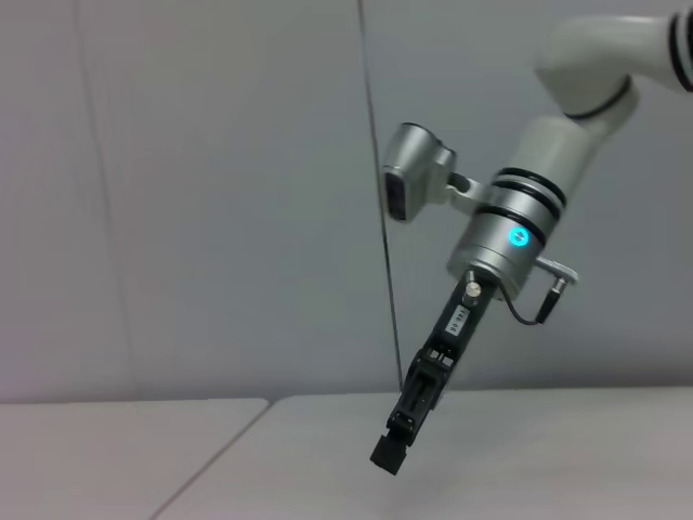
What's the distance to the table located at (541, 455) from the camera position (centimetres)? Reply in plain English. The distance from the camera to the table located at (541, 455) comes out to 60 centimetres.
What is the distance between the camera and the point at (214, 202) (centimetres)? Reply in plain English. From the viewpoint of this photo, the point at (214, 202) is 84 centimetres away.
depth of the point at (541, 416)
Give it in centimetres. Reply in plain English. The image puts the point at (541, 416) at a depth of 68 centimetres.
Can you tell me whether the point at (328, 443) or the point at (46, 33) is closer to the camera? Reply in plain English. Measured from the camera, the closer of the point at (328, 443) and the point at (46, 33) is the point at (328, 443).
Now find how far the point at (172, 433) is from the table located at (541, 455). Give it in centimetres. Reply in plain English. A string stretched from the table located at (541, 455) to the point at (172, 433) would measure 41 centimetres.
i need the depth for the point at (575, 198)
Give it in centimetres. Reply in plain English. The distance between the lens and the point at (575, 198) is 73 centimetres.
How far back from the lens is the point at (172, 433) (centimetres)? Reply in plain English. The scene depth at the point at (172, 433) is 76 centimetres.
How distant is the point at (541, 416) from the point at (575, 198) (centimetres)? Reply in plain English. Measured point to point, the point at (575, 198) and the point at (541, 416) are 24 centimetres apart.
